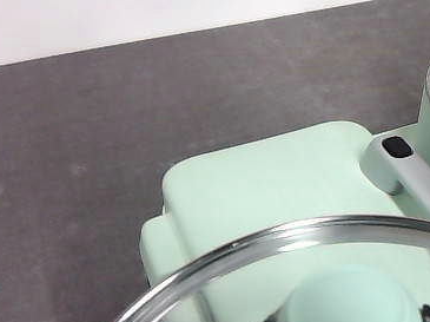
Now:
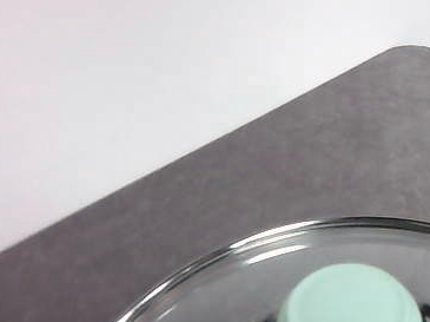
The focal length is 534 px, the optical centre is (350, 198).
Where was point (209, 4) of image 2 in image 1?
out of view
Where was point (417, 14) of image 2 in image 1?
out of view
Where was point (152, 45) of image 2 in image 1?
out of view
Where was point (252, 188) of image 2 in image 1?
out of view
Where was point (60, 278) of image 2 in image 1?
[326, 41]
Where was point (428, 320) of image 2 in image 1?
on the gripper
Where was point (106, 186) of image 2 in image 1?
out of view
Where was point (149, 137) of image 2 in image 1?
out of view
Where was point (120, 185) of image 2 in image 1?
out of view
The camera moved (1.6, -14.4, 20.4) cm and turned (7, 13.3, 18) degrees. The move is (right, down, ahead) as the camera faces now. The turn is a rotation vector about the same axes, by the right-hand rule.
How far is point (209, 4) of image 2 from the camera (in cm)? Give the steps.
Same point in image 1: out of view, so can't triangulate
Depth by eye ≈ 56.1 cm
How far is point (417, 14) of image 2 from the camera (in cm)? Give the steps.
Same point in image 1: out of view, so can't triangulate
Depth by eye ≈ 88.7 cm
